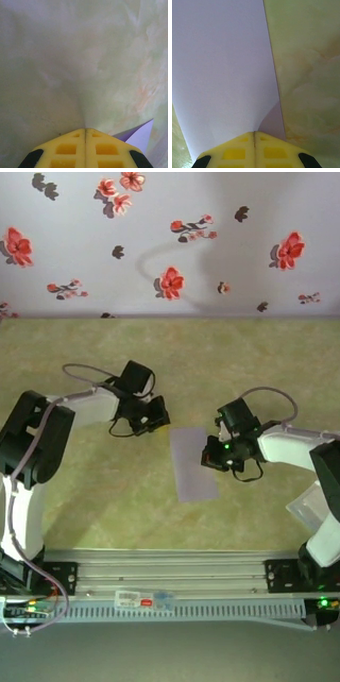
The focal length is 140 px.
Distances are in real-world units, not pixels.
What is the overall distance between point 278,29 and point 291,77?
0.079 ft

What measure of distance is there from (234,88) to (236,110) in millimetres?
16

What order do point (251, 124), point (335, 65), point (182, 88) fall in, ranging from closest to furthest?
point (335, 65)
point (251, 124)
point (182, 88)

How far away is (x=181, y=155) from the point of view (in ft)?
0.522

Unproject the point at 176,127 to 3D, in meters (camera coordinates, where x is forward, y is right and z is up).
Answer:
(0.147, -0.084, -0.046)

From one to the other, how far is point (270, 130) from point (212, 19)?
0.249 feet

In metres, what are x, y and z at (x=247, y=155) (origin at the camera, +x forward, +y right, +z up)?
(0.064, -0.004, -0.032)

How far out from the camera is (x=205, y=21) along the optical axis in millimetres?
88

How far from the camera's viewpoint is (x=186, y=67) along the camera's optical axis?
110mm

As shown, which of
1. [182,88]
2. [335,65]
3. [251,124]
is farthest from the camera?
[182,88]

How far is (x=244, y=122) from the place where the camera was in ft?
0.315

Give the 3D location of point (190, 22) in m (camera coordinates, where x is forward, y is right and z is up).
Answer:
(0.094, -0.045, 0.042)

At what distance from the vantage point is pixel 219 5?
8.0 cm

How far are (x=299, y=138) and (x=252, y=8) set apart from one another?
2.89 inches

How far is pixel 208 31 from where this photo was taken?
0.292 feet

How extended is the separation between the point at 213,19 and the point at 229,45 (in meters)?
0.019

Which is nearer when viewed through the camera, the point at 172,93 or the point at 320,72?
the point at 320,72

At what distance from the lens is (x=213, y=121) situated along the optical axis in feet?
0.368

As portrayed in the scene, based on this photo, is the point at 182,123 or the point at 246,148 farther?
the point at 182,123

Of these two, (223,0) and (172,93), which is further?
(172,93)

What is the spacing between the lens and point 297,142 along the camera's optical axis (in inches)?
3.18

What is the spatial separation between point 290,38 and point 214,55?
0.050 metres

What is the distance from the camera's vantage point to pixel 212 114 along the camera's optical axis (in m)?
0.111
